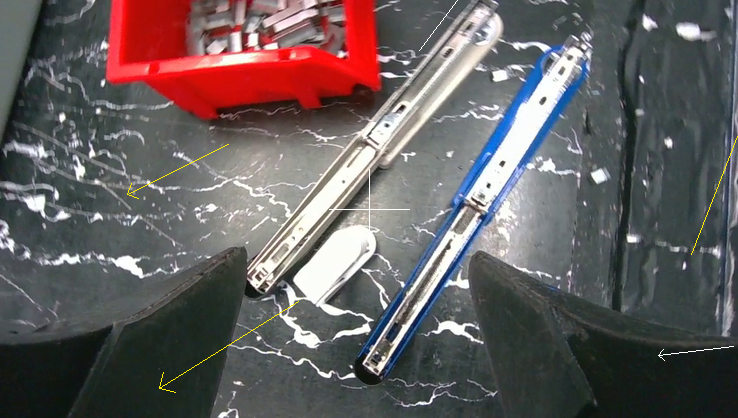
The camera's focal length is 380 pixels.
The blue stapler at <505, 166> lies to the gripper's right.
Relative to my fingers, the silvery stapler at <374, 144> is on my right.
